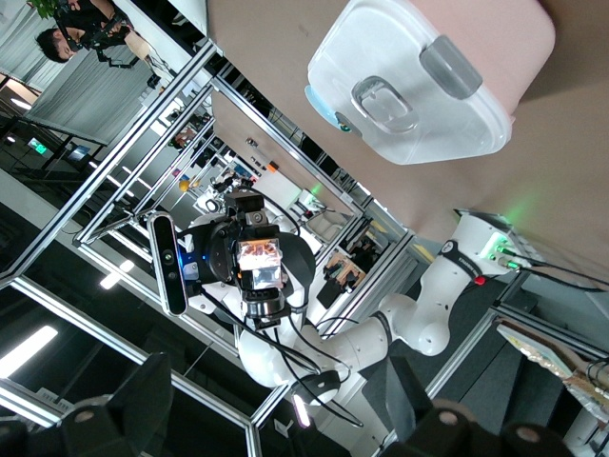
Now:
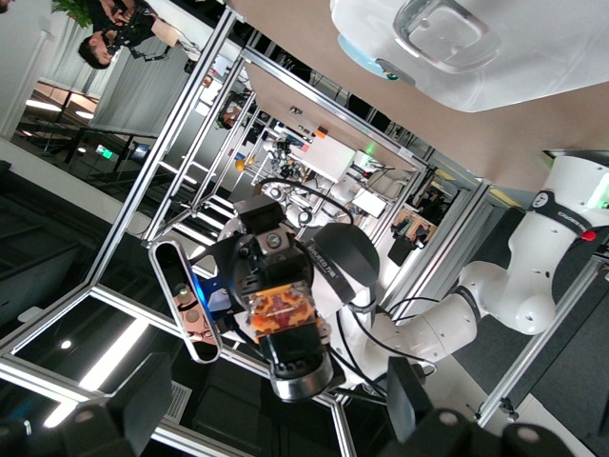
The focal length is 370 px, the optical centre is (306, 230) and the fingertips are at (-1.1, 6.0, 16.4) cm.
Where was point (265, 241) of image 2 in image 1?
[252, 216]
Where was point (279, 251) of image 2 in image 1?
[260, 224]
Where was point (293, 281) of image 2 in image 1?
[271, 239]
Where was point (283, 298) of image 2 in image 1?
[263, 248]
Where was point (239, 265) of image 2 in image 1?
[216, 242]
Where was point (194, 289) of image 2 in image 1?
[177, 256]
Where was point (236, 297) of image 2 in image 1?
[210, 266]
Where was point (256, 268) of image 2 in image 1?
[240, 235]
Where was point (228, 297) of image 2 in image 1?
[198, 271]
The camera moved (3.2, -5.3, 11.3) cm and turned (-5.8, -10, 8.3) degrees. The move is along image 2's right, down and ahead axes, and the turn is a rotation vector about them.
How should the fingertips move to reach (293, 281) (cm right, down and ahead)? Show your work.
Match in image 1: (271, 239)
Lens distortion: small
With the camera's turn undone = (271, 239) rotated by (5.8, 10, -8.3) degrees = (335, 202)
Parallax in y = 202 − 281 = -79 px
Pixels from centre = 202 − 230 = -28 px
Depth = (focal length × move down − pixels from centre × move ahead) ÷ parallax = (370 × (-5.3) − (-28) × 11.3) ÷ (-79) = (-1961 − (-316.4)) ÷ (-79) = -1644.6 ÷ (-79) = 20.8 cm
Right of the camera = (x − centre x) × depth ÷ focal length = (293 − 306) × 20.8 ÷ 370 = -0.7 cm
Down from the camera = (y − centre y) × depth ÷ focal length = (281 − 230) × 20.8 ÷ 370 = 2.9 cm
From the fingertips = (right, down, depth) − fingertips = (-0.7, 2.9, 20.8) − (-1.1, 6.0, 16.4) = (0.4, -3.1, 4.4) cm
Between the fingers? no
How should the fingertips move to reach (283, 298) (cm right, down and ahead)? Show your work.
Match in image 1: (263, 248)
Lens distortion: small
With the camera's turn undone = (263, 248) rotated by (5.8, 10, -8.3) degrees = (328, 212)
Parallax in y = 212 − 298 = -86 px
Pixels from centre = 212 − 230 = -18 px
Depth = (focal length × move down − pixels from centre × move ahead) ÷ parallax = (370 × (-5.3) − (-18) × 11.3) ÷ (-86) = (-1961 − (-203.4)) ÷ (-86) = -1757.6 ÷ (-86) = 20.4 cm
Right of the camera = (x − centre x) × depth ÷ focal length = (283 − 306) × 20.4 ÷ 370 = -1.3 cm
Down from the camera = (y − centre y) × depth ÷ focal length = (298 − 230) × 20.4 ÷ 370 = 3.7 cm
From the fingertips = (right, down, depth) − fingertips = (-1.3, 3.7, 20.4) − (-1.1, 6.0, 16.4) = (-0.2, -2.3, 4.0) cm
Between the fingers? no
